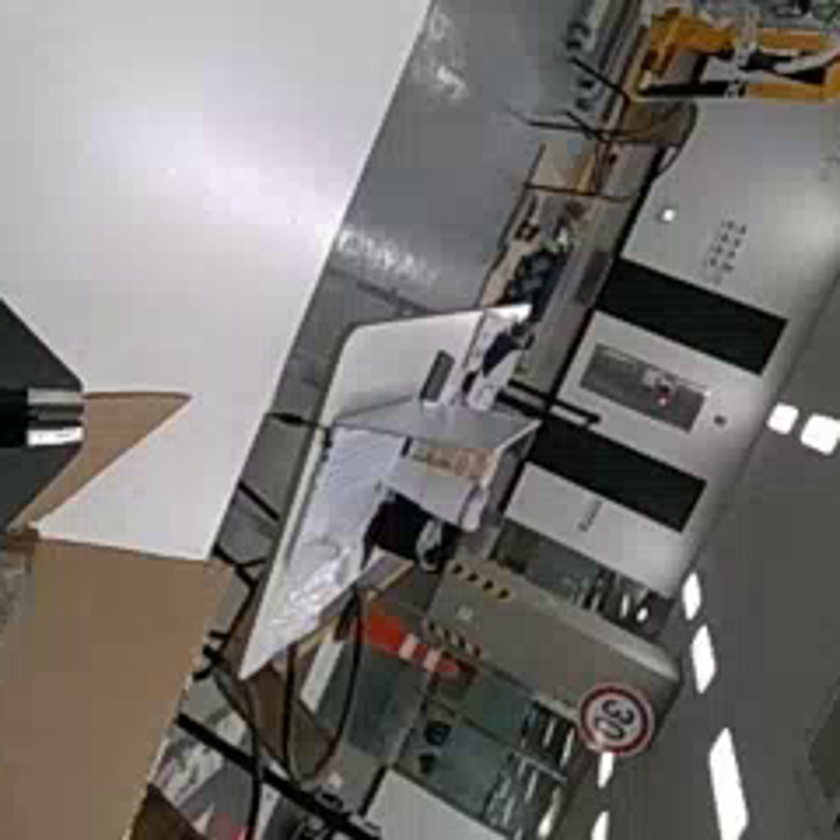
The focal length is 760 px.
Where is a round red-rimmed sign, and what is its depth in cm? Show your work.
Location: (614, 719)
Edge pixels: (579, 721), (652, 721)
Size in the image = 652 - 579 = 73 px
True size: about 43.5 cm
Distance = focal length * true size / size in the image = 760 * 43.5 / 73 = 452.9 cm
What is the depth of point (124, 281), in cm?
40.5
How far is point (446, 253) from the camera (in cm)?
358.7
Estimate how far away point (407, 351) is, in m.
1.269
